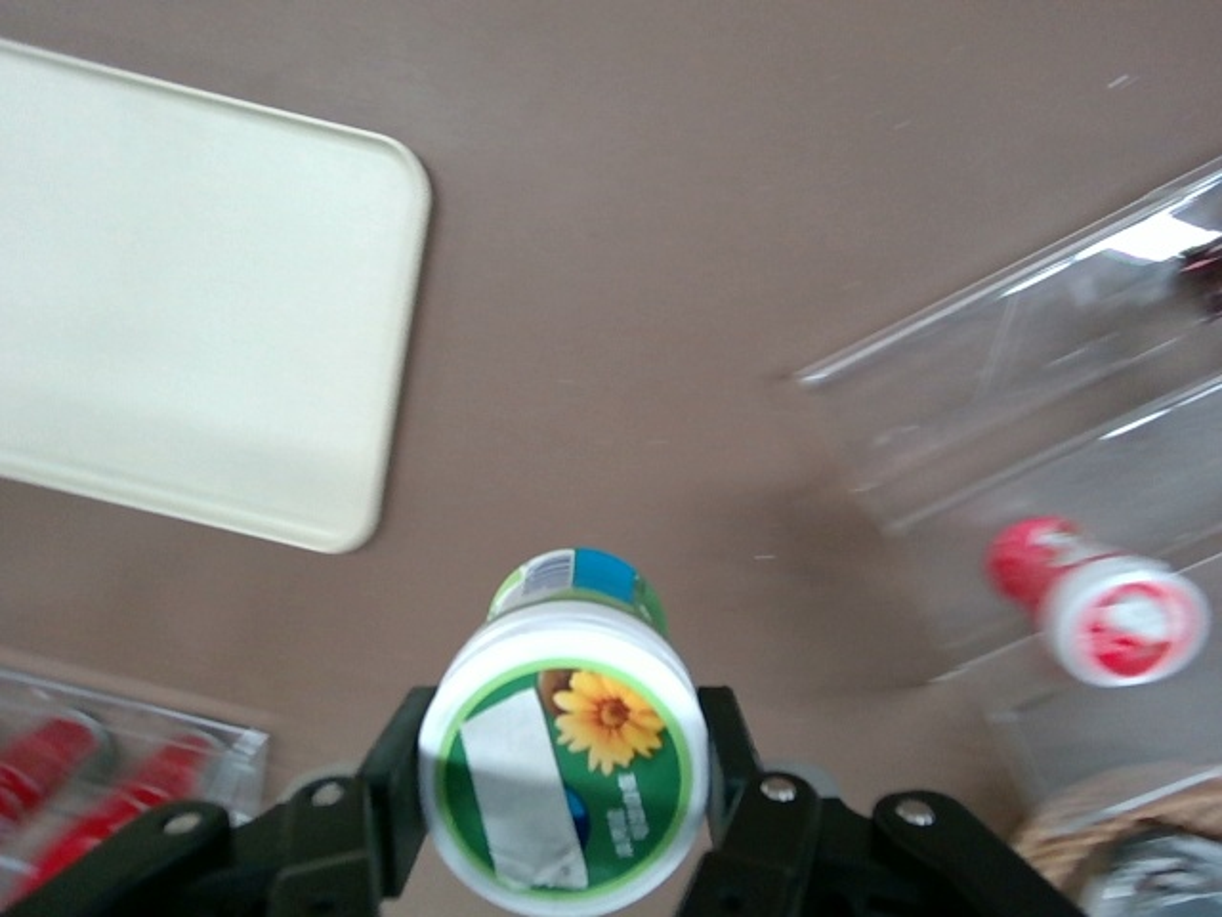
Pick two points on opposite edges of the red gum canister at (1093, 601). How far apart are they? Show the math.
True size ≈ 5.8 cm
Endpoints: (1064, 668), (1117, 549)
Size in pixels = √((1117 - 1064)² + (668 - 549)²) = 130 px
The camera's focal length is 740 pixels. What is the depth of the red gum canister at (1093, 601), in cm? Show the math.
Distance from the camera = focal length × true size / size in pixels = 740 × 5.8 / 130 = 33.0 cm
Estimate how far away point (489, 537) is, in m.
0.497
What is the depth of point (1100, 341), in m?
0.454
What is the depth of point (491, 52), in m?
0.431
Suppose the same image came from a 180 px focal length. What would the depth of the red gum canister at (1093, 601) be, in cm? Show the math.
Distance from the camera = focal length × true size / size in pixels = 180 × 5.8 / 130 = 8.0 cm
